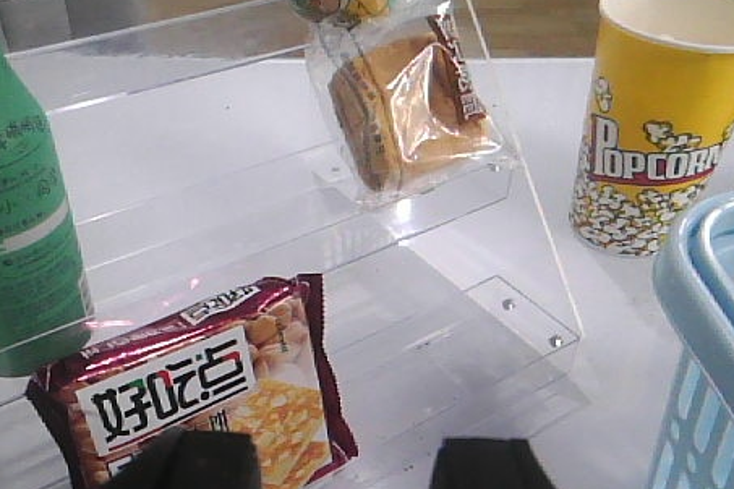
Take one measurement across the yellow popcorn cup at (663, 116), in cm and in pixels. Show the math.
True size ≈ 10.1 cm
Endpoints: (591, 79), (722, 147)
Size in pixels = √((722 - 591)² + (147 - 79)²) = 148 px
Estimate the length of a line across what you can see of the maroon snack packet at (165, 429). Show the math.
True size ≈ 13.5 cm
Endpoints: (69, 464), (331, 370)
Size in pixels = √((331 - 69)² + (464 - 370)²) = 278 px
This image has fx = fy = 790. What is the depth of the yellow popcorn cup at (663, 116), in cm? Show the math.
Distance from the camera = focal length · true size / size in pixels = 790 · 10.1 / 148 = 53.9 cm
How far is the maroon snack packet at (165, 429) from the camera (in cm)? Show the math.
Distance from the camera = focal length · true size / size in pixels = 790 · 13.5 / 278 = 38.4 cm
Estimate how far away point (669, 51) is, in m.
0.506
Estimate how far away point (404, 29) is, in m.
0.445
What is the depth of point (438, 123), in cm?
44.0
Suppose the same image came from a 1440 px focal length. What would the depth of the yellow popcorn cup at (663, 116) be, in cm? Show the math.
Distance from the camera = focal length · true size / size in pixels = 1440 · 10.1 / 148 = 98.3 cm
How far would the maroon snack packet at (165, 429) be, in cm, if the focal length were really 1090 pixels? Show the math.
Distance from the camera = focal length · true size / size in pixels = 1090 · 13.5 / 278 = 52.9 cm
